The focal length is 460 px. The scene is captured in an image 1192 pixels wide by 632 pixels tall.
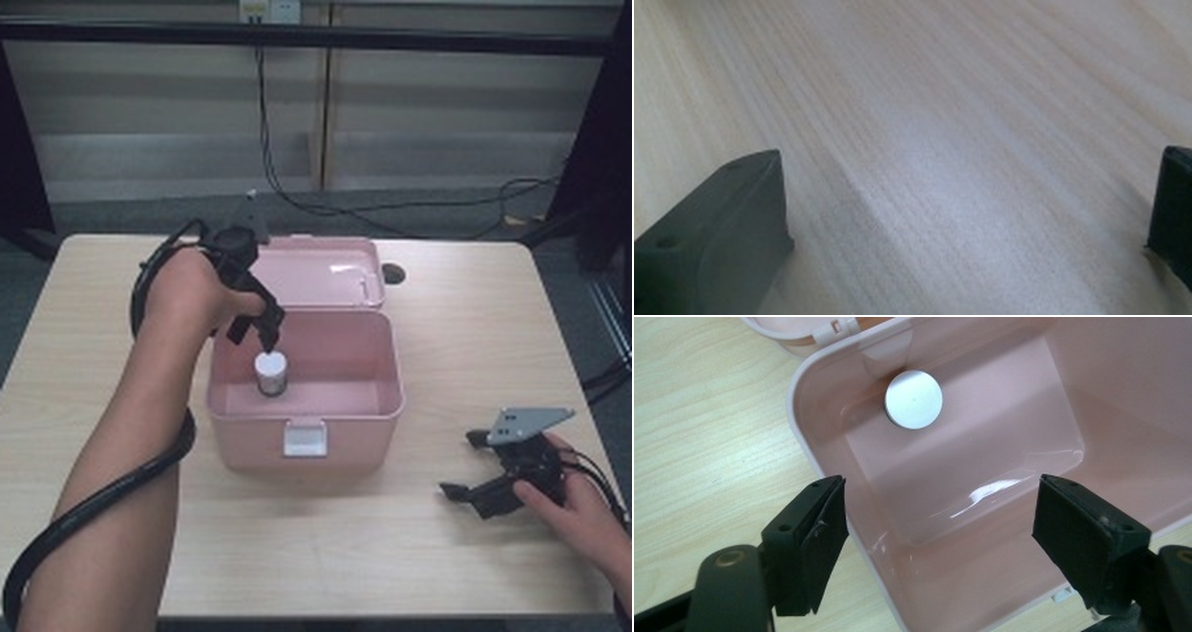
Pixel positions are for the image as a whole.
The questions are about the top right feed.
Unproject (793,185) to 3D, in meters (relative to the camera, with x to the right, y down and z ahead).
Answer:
(-0.031, 0.007, 0.121)

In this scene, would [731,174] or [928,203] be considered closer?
[731,174]

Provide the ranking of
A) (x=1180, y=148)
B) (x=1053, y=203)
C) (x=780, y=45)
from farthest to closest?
(x=780, y=45) > (x=1053, y=203) > (x=1180, y=148)

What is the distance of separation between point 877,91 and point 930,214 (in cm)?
4.0

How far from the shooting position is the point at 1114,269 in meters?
0.11

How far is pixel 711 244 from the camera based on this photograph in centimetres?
6.6

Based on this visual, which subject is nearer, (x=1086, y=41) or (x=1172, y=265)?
(x=1172, y=265)

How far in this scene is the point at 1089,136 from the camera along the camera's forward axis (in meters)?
0.12

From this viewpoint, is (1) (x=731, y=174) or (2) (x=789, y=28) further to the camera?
(2) (x=789, y=28)

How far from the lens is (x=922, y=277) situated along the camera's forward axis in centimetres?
10.8

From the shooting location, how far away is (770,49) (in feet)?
0.47

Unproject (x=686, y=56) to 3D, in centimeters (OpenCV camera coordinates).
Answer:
(-7.0, -3.2, 14.3)

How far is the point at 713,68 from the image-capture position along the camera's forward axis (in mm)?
140

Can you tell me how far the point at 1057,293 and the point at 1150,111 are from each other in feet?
0.19

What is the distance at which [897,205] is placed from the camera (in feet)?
0.38

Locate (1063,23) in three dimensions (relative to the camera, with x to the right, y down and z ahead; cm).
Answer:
(4.7, -4.1, 14.0)

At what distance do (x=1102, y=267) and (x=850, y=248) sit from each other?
0.195 ft

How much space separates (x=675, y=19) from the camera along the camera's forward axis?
0.15m

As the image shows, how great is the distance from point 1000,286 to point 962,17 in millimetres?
83

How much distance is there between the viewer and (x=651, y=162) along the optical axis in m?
0.13

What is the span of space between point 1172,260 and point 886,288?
6.0 centimetres

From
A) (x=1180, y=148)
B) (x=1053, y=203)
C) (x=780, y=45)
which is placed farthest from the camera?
(x=780, y=45)

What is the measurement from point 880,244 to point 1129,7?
10.6 centimetres
